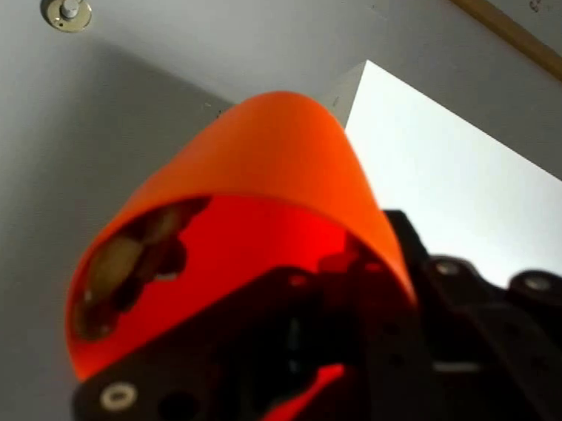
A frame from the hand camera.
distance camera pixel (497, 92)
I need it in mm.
1435
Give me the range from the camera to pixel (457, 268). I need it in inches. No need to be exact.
5
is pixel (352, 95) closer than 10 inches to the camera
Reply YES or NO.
NO
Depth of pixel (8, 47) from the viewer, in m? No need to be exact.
0.82
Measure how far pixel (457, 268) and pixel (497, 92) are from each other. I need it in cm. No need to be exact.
145
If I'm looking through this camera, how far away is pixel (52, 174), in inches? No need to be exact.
33
